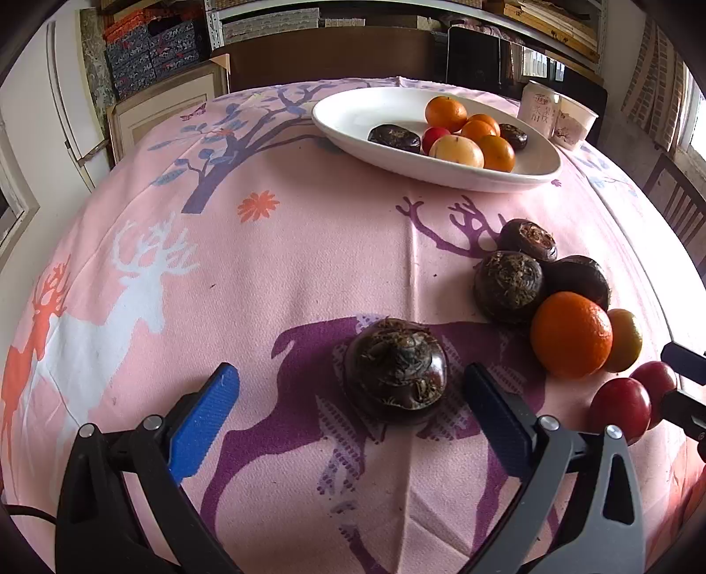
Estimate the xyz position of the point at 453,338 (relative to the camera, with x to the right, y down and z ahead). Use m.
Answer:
(0.050, 0.023, 0.122)

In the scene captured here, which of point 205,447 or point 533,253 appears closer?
point 205,447

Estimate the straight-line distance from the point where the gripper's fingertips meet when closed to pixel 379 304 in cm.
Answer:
3.2

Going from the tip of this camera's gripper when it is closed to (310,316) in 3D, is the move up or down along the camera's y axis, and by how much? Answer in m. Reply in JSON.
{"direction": "up", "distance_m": 0.022}

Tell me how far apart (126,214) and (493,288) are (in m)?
0.291

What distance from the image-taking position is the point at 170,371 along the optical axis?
111 millimetres

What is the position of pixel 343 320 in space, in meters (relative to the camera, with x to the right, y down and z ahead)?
(-0.003, 0.014, 0.128)

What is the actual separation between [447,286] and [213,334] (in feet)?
0.407

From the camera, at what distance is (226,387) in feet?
0.316

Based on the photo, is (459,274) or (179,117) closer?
(459,274)

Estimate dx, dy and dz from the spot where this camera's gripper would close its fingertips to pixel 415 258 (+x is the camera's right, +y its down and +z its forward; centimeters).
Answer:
(3.7, -5.3, 1.8)

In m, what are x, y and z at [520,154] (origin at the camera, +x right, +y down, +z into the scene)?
(0.187, -0.149, 0.227)

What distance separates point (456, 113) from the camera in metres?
0.221

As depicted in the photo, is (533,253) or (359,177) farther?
(359,177)

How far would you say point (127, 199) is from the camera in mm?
196

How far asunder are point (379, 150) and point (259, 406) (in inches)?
6.35

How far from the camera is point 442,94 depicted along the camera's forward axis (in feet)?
0.941

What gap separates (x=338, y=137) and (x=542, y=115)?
1.128 feet

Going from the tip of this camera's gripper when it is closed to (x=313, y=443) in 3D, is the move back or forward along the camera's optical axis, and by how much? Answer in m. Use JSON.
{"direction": "back", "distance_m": 0.035}

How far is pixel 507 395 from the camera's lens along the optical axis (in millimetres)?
79

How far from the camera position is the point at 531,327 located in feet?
0.352

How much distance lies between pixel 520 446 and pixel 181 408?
0.108 meters

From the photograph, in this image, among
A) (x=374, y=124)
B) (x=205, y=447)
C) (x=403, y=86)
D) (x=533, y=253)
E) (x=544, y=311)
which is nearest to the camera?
(x=205, y=447)

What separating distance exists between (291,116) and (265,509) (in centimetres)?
37.6

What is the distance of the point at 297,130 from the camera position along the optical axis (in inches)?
10.06

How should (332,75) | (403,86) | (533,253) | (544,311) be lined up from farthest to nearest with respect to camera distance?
(332,75)
(403,86)
(533,253)
(544,311)

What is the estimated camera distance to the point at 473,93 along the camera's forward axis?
403mm
